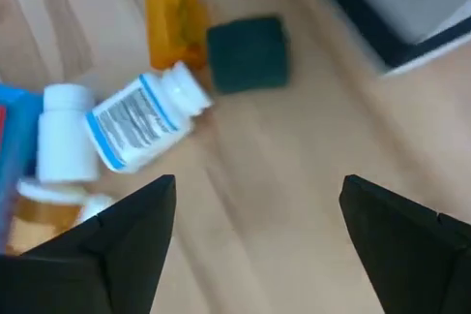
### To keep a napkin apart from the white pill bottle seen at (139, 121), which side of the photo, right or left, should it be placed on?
right

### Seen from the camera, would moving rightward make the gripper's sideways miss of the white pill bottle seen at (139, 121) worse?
yes

